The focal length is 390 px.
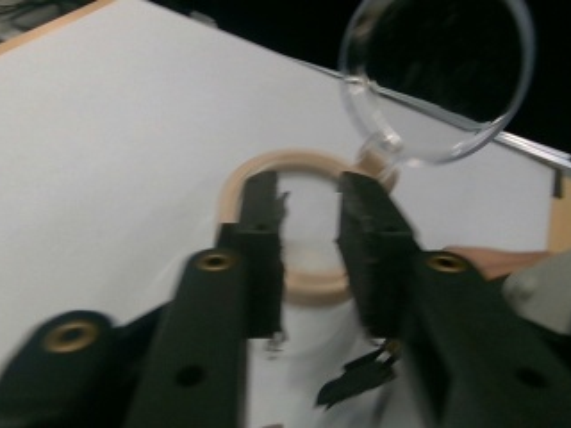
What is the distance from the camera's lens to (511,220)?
1.051ft

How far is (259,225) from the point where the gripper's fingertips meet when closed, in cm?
2.4

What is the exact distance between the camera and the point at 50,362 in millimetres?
55

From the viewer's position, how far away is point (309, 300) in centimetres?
15.8

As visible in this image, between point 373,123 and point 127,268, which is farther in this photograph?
point 127,268

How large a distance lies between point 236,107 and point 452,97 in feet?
0.750

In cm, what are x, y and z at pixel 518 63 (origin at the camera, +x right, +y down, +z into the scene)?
(8.6, -5.6, 14.3)

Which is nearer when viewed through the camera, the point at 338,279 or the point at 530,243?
the point at 338,279

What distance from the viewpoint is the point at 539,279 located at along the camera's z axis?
0.372 ft

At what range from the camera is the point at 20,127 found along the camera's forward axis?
0.308 m

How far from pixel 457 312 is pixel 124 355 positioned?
5.5cm

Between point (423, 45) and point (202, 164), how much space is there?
193 millimetres

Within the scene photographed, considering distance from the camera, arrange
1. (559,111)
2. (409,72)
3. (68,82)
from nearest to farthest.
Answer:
(409,72) → (68,82) → (559,111)

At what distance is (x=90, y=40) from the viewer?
15.54 inches

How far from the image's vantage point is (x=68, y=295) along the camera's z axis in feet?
0.759

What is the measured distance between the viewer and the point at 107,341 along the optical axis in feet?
0.197

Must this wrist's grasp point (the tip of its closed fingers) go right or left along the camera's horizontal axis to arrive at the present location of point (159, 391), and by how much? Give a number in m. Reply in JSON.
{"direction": "left", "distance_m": 0.021}

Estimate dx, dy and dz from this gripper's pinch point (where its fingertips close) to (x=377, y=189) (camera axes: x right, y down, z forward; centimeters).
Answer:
(2.2, -0.2, 0.4)

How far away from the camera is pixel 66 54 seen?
14.74 inches

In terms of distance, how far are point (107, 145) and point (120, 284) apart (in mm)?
127

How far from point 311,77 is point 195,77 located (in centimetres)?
11.9

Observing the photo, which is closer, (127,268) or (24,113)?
(127,268)

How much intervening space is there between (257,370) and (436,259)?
0.169 meters

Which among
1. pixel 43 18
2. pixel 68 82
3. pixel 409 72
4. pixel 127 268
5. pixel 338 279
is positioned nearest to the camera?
pixel 338 279

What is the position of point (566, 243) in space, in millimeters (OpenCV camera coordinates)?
(234, 25, 322)

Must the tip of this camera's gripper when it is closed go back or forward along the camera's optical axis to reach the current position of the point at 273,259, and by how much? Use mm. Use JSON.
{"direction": "back", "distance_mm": 25}

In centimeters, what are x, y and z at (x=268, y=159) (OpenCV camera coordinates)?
(-0.8, -2.7, 19.2)
